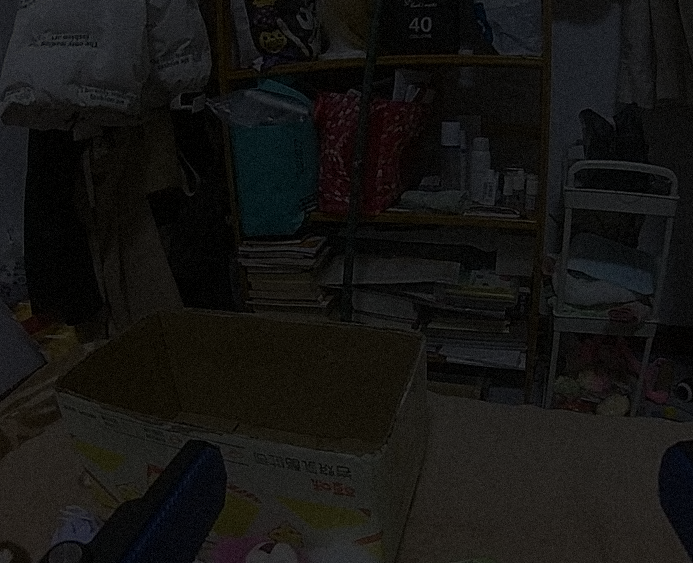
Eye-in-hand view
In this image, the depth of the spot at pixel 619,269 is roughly 862 millimetres.
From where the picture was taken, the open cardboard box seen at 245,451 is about 272 millimetres away.
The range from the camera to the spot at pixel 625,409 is 920 millimetres.
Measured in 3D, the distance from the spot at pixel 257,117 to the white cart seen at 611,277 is 756 millimetres.
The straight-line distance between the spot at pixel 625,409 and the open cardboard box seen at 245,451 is 917 millimetres.
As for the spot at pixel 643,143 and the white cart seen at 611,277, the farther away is the white cart seen at 611,277.
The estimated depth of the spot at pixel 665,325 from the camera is 1174 millimetres.
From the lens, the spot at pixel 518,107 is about 1125 millimetres away.
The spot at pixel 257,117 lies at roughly 1001 millimetres from the camera.
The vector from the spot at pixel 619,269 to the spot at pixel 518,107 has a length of 486 millimetres.
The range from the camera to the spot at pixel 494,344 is 1103 millimetres.
